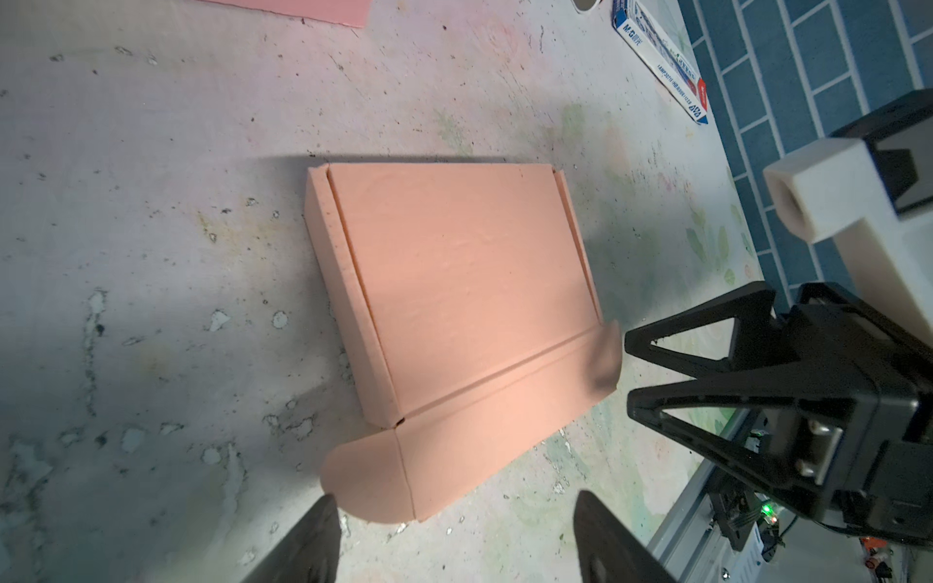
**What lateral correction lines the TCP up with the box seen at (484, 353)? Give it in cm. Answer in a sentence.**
Centering the tool tip on the box seen at (484, 353) calls for a sideways translation of 1.6 cm right.

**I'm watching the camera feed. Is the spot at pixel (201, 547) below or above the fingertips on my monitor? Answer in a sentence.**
The spot at pixel (201, 547) appears below the fingertips in the photo.

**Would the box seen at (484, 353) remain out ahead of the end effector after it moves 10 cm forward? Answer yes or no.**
no

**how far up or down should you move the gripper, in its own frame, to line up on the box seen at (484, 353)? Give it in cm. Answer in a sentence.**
To bring the jaws onto the box seen at (484, 353) vertically in the wrist view, the gripper should travel 0.3 cm up.

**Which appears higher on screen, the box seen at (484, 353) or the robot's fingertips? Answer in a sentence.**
In the 2D image, the box seen at (484, 353) appears higher than the robot's fingertips.

